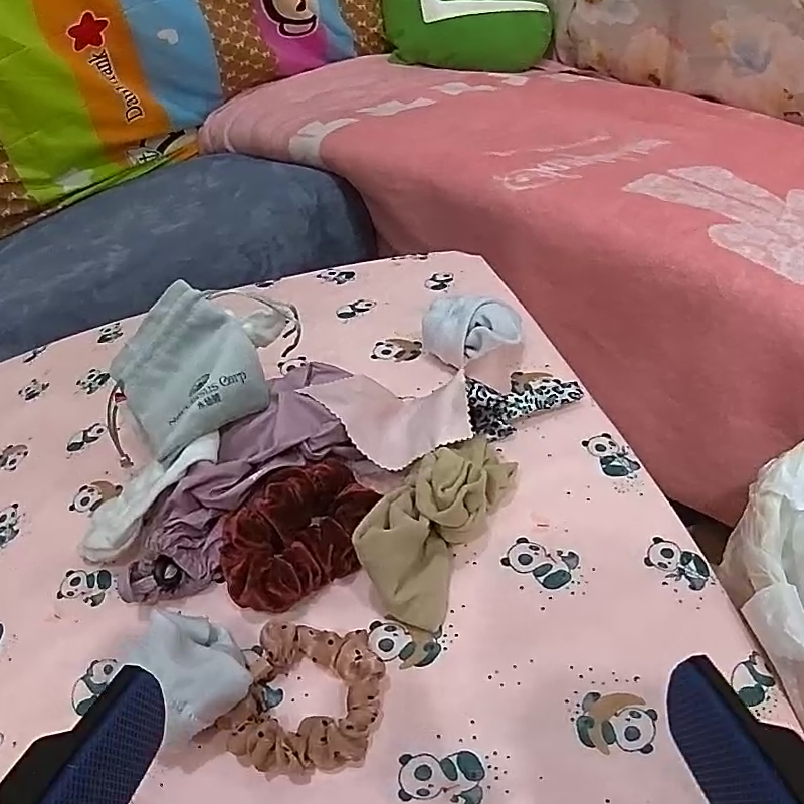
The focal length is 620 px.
[INFO] gripper opening for the dark red scrunchie at (288, 539) (metres): 0.083
[INFO] the dark red scrunchie at (288, 539) vs the pale blue scrap nearer camera: pale blue scrap
[INFO] more distant: the grey pouch or the green cushion: green cushion
[INFO] farthest of the pink blanket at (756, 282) and the tan dotted scrunchie at (308, 698): pink blanket
